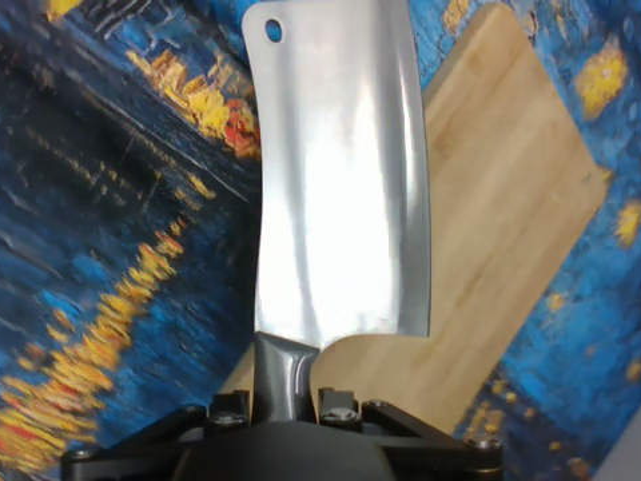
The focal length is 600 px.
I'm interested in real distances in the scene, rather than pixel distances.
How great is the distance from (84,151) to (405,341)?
0.252m

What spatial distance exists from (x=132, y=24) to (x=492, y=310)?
341mm

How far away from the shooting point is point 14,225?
250 millimetres

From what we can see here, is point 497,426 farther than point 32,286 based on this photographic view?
Yes

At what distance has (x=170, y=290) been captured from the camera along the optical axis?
12.10 inches

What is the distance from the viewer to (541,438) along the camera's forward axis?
2.146 ft

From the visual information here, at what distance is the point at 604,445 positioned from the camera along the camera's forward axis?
78.4 centimetres

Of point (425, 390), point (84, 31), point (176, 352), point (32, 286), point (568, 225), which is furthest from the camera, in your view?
point (568, 225)

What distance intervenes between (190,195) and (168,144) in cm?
2.8

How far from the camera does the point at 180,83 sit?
274 millimetres

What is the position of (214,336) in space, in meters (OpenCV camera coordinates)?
(-0.059, 0.053, 0.335)

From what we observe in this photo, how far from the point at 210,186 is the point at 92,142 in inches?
2.48

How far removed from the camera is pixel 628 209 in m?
0.599

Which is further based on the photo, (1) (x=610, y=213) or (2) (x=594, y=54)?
(1) (x=610, y=213)

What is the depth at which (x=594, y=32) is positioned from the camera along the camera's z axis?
0.463 m

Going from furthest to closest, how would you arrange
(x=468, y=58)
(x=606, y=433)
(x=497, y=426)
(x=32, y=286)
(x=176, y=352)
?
1. (x=606, y=433)
2. (x=497, y=426)
3. (x=468, y=58)
4. (x=176, y=352)
5. (x=32, y=286)

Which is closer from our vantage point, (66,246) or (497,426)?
(66,246)

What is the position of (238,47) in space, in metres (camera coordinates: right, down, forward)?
(-0.039, -0.092, 0.285)

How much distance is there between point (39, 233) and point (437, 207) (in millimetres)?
239

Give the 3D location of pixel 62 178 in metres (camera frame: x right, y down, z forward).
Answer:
(-0.111, -0.027, 0.256)

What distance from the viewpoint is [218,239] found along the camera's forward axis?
31.5 cm

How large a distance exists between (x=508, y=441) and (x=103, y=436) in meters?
0.430

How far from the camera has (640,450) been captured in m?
0.817
